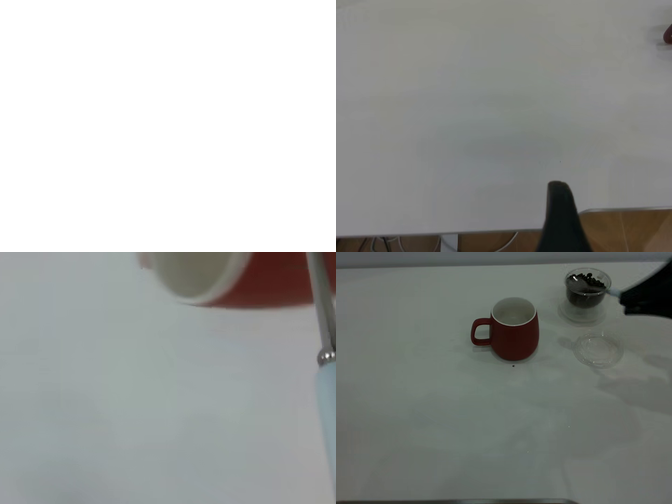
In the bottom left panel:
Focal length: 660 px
Q1. From point (203,260), how far is point (267,475)? Report lengths in cm. No need to be exact.
A1. 15 centimeters

Q2. Work out how far point (36,471) is from the camera's viewpoint. Report lengths in cm. No need to be exact.
A2. 67 centimeters

Q3. Determine whether point (44,480) is located at a distance greater than 30 centimeters from the camera. Yes or no?
A3. yes

